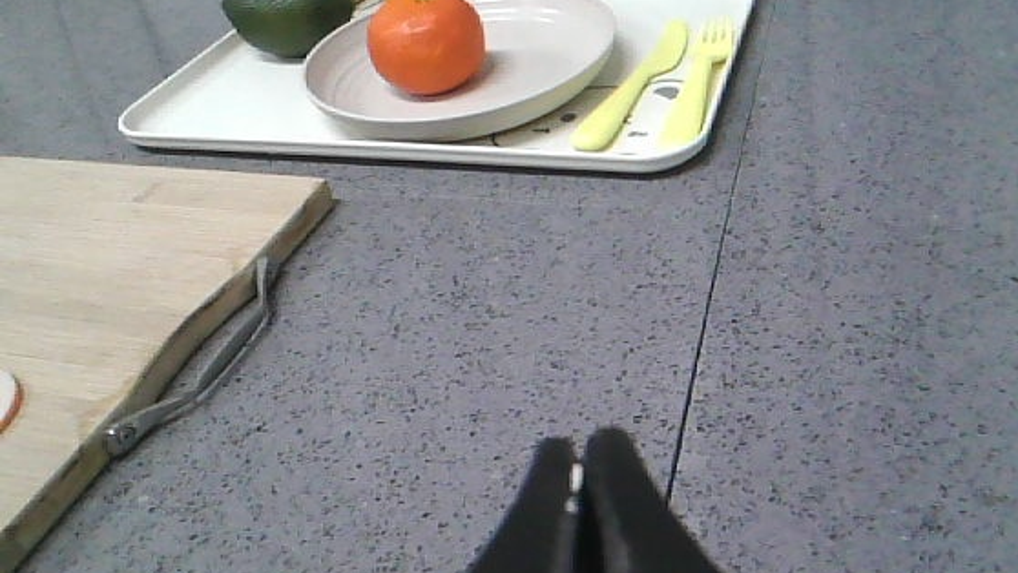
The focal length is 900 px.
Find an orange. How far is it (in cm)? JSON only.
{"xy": [427, 41], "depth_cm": 53.5}
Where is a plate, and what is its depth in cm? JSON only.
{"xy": [550, 31], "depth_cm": 61.9}
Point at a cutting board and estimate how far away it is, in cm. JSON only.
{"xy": [128, 260], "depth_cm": 44.1}
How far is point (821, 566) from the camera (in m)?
0.283
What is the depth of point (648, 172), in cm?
47.6
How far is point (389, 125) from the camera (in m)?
0.502
